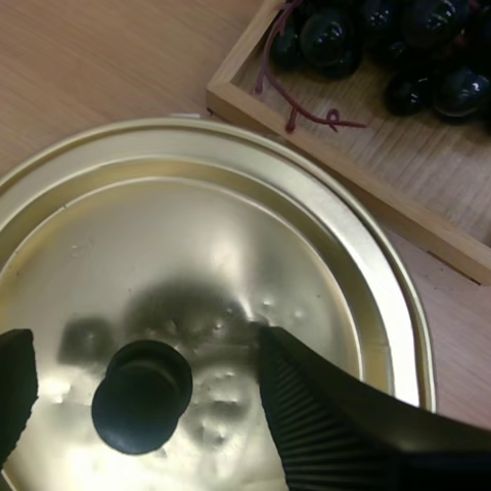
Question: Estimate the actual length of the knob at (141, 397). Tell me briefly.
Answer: I'd put the knob at (141, 397) at 34 mm.

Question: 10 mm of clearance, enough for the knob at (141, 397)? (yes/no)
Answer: No

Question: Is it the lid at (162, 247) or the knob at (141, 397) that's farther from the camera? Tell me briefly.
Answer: The lid lies farther out.

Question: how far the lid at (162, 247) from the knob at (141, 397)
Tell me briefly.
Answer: They're about 50 mm apart.

